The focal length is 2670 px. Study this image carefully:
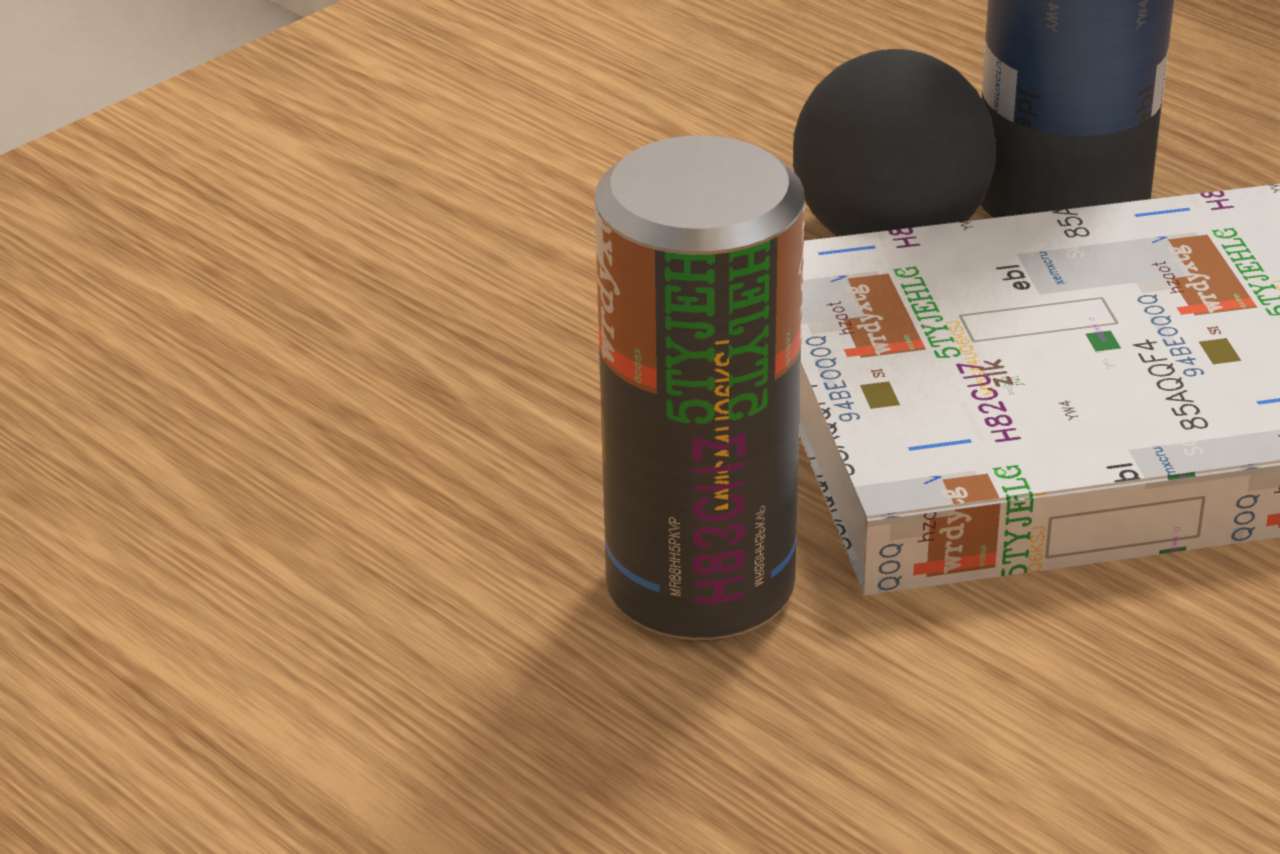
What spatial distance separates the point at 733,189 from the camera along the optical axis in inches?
26.32

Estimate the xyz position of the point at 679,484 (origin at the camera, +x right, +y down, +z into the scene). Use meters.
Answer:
(0.010, 0.015, 0.697)

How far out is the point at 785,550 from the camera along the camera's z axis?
72.7 cm

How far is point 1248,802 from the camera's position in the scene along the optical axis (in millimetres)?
681

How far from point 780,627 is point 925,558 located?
1.79 inches

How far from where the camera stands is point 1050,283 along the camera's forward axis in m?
0.824

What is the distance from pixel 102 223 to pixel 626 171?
29.7 centimetres

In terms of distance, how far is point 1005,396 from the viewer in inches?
30.58

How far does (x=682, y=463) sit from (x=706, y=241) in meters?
0.068

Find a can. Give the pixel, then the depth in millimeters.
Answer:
[700, 383], 677 millimeters

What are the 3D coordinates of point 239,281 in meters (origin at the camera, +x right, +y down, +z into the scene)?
(-0.132, -0.048, 0.882)

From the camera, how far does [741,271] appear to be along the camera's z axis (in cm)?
65.9

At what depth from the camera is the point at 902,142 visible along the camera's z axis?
84.5 centimetres

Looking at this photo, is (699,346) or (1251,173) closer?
(699,346)

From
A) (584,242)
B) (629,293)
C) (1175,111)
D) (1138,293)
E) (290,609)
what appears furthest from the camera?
(1175,111)

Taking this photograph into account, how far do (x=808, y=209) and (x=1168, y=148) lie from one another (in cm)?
13.4

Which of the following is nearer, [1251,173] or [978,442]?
[978,442]

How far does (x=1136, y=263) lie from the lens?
83.2cm
